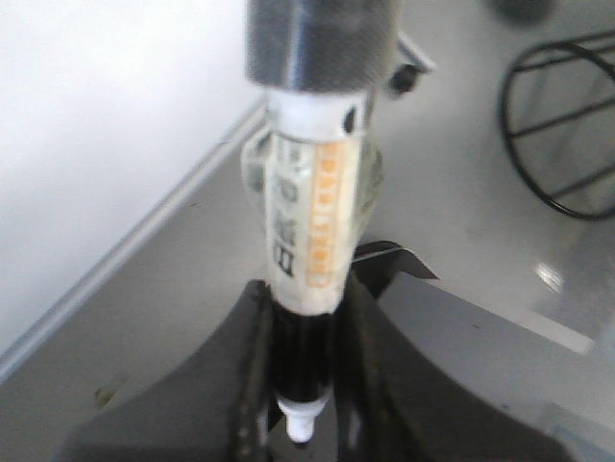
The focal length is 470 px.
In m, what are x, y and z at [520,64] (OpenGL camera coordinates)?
(0.572, 0.390, -1.283)

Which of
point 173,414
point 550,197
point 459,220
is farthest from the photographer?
point 550,197

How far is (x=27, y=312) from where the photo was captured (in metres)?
0.26

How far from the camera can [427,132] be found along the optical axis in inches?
45.47

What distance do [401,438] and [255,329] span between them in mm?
37

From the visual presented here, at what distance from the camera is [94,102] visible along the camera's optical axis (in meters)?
0.22

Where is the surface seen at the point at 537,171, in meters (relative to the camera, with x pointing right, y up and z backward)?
(0.599, 0.099, -1.240)

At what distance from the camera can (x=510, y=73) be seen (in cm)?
126.8

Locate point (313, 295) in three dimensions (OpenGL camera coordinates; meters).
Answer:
(0.001, -0.018, -0.097)

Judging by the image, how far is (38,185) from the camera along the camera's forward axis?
0.738 feet

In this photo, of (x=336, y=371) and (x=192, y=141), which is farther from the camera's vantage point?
(x=192, y=141)

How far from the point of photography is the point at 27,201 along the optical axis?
225mm

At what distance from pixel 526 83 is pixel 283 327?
1361mm

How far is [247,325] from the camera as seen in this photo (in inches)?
3.71

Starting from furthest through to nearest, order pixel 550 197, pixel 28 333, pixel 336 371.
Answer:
pixel 550 197
pixel 28 333
pixel 336 371

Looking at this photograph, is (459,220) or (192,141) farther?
(459,220)

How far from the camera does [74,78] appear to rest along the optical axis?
210 mm

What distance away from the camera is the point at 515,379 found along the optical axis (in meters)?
0.56

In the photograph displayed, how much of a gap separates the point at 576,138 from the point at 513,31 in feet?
1.10

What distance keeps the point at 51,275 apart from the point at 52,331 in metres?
0.04

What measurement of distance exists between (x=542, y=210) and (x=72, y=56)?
124.6cm

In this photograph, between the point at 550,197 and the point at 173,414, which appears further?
the point at 550,197

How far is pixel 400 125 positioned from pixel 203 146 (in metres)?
0.90
